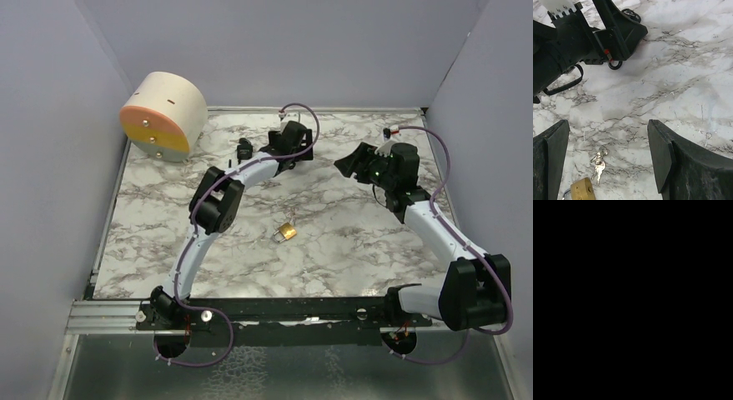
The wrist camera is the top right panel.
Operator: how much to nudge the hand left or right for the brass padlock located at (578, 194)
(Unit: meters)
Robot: Left by 0.061 m.
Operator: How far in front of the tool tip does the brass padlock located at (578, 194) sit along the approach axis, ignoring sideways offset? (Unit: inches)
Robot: Approx. 0.5 in.
